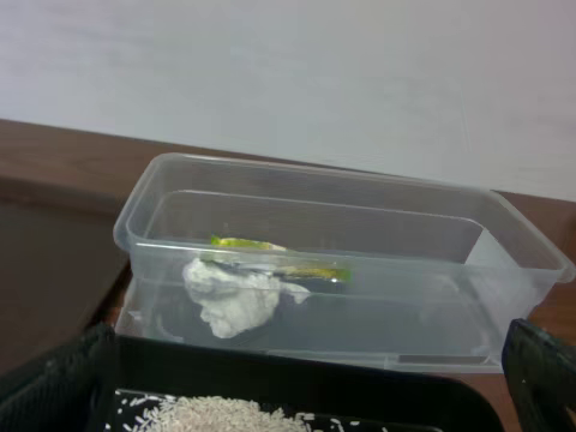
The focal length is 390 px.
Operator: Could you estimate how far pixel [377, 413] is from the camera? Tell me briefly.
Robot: Looking through the camera, pixel [377, 413] is about 25.5 cm away.
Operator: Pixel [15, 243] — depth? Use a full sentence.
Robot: Seen from the camera, pixel [15, 243] lies at a depth of 35.9 cm.
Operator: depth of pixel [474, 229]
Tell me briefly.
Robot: Judging by eye, pixel [474, 229] is 35.9 cm from the camera.
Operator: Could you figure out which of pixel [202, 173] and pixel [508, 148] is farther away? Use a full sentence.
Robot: Comparing pixel [508, 148] and pixel [202, 173], the more distant object is pixel [508, 148].
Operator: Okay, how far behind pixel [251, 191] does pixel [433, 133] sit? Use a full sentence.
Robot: Subtracting the depth of pixel [251, 191] from that of pixel [433, 133] gives 24.3 cm.
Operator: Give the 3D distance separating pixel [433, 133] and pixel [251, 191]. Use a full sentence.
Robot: In the real scene, pixel [433, 133] and pixel [251, 191] are separated by 37.1 cm, point to point.
